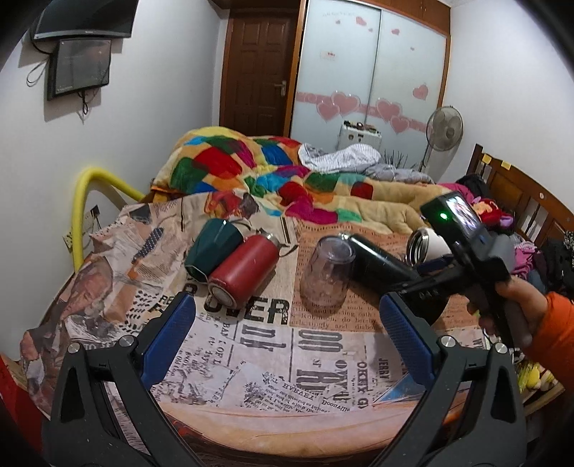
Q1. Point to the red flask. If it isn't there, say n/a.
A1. column 244, row 269

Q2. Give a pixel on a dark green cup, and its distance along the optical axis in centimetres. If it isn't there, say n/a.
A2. column 212, row 248, 29.8cm

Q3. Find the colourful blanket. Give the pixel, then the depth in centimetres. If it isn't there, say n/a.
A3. column 273, row 169, 90.0cm

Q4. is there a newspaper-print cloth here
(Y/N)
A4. Y

